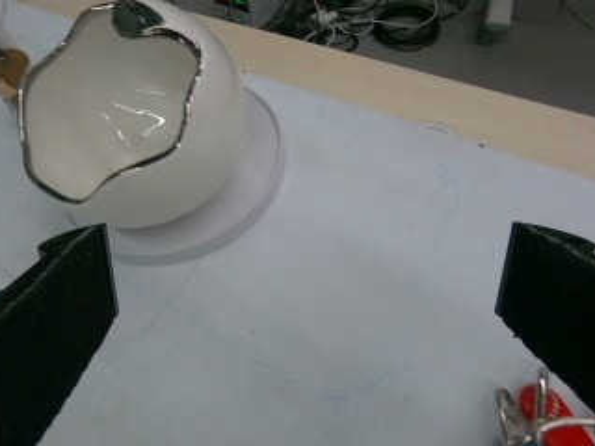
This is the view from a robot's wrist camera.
(1) depth from camera for the white egg-shaped bowl at [138, 131]
In meters, please.
Solution: 0.285
(2) Which of the point at [558, 56] and the point at [66, 415] is at the greater distance from the camera?
Solution: point at [558, 56]
(3) Can you tell if the point at [149, 121] is more than 0.15 m away from the camera?
Solution: yes
